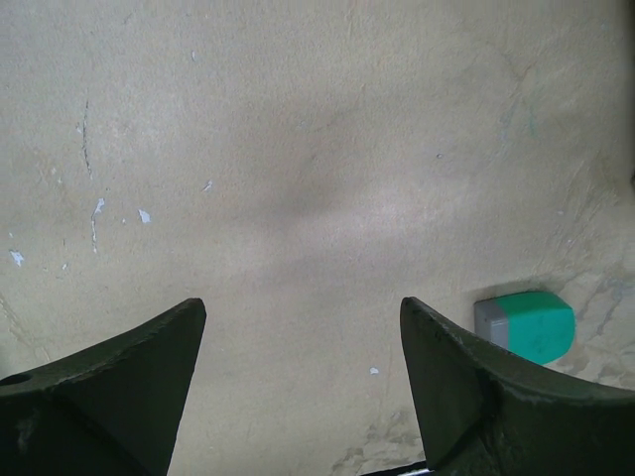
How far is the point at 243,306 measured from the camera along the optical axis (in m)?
0.221

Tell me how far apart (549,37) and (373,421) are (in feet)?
0.810

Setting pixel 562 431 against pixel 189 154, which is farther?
pixel 189 154

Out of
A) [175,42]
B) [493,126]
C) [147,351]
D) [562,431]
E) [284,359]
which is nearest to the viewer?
[562,431]

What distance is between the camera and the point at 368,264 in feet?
0.709

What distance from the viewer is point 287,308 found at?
22.3 cm

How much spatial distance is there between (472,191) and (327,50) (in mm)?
103

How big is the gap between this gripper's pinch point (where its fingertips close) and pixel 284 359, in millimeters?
103

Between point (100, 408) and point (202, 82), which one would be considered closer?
point (100, 408)

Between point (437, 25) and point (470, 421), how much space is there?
0.537ft

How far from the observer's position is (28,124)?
0.174 m

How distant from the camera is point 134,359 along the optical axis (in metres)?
0.092

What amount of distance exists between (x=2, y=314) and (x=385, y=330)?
0.217 meters

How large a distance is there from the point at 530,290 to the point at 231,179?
0.608 ft

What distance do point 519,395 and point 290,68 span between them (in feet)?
0.522

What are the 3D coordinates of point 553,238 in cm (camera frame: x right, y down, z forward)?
(13.2, -0.2, 21.9)

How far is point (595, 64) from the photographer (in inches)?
7.20

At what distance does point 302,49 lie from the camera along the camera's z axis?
0.560ft

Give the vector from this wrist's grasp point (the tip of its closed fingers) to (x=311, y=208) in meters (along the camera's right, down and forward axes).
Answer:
(0.002, -0.042, 0.052)

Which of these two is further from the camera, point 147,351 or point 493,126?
point 493,126

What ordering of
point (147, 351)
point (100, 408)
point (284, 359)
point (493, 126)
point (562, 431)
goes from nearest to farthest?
point (562, 431)
point (100, 408)
point (147, 351)
point (493, 126)
point (284, 359)

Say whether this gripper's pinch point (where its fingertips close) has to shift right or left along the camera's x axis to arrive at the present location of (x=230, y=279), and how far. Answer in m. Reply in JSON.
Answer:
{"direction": "left", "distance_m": 0.042}

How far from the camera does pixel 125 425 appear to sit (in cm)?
8.7

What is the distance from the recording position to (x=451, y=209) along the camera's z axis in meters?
0.207

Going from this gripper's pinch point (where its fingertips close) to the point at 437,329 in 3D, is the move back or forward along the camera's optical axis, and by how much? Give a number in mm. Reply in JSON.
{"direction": "back", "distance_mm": 41}

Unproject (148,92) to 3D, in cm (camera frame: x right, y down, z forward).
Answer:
(-7.9, -6.7, 17.3)

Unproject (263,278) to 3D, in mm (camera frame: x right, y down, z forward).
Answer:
(-33, 20, 214)
